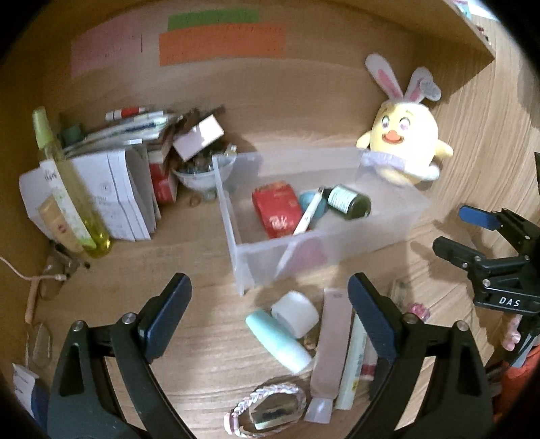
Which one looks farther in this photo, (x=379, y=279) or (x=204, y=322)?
(x=379, y=279)

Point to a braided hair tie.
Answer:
(266, 409)

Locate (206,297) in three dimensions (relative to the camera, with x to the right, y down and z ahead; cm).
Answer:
(-6.6, 8.4, 20.0)

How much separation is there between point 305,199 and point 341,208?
0.053 m

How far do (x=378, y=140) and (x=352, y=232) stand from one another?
263mm

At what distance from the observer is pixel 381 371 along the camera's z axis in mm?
123

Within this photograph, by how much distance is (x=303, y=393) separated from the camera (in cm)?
12.5

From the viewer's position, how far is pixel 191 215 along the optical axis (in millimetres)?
291

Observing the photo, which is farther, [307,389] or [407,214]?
[407,214]

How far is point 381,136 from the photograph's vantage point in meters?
0.338

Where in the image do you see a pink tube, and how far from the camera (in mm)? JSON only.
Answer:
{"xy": [329, 348], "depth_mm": 153}

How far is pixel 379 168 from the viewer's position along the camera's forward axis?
1.005ft

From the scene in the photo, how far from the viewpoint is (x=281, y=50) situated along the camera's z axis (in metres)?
0.266

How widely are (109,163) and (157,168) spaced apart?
0.080 m

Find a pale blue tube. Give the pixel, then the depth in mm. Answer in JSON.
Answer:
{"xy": [278, 340], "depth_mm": 157}

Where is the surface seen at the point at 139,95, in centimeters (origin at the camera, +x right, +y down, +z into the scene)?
(-21.7, -20.4, 24.9)

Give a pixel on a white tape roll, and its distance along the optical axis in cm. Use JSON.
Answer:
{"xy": [295, 314], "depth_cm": 15.7}

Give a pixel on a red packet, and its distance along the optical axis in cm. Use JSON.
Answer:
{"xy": [274, 212], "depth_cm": 26.7}

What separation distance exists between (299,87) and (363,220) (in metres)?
0.278

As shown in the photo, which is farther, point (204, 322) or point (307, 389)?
point (204, 322)

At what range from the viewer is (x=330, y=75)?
0.312 meters

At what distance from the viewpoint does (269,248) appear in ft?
0.527

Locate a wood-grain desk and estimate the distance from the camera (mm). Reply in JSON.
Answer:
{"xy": [203, 338], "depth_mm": 167}
